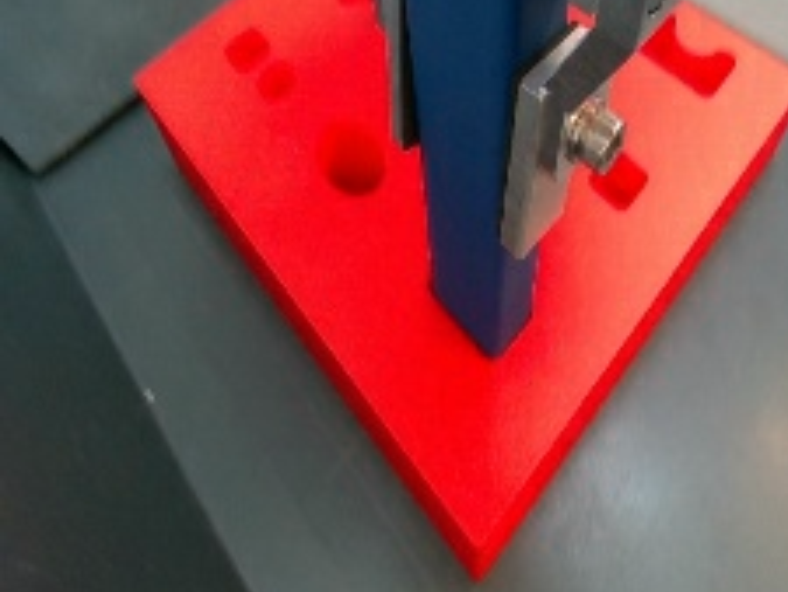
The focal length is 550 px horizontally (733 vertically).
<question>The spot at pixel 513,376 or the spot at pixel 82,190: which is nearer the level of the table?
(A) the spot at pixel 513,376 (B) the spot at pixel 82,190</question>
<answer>(B)</answer>
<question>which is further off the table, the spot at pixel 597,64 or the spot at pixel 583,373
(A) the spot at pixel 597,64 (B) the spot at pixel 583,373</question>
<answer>(A)</answer>
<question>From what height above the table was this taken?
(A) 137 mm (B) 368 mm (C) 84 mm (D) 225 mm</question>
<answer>(D)</answer>
